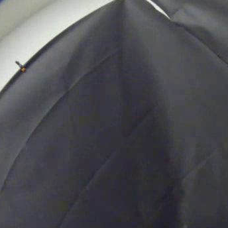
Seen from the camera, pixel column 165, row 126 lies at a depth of 95.1 cm.
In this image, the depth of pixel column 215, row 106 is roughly 88.7 cm.
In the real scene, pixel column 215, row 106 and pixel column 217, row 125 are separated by 10.0 cm, point to point.
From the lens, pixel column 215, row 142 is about 86.4 cm away.
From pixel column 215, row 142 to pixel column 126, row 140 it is 41.6 cm.
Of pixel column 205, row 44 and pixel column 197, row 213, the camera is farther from pixel column 205, row 44.
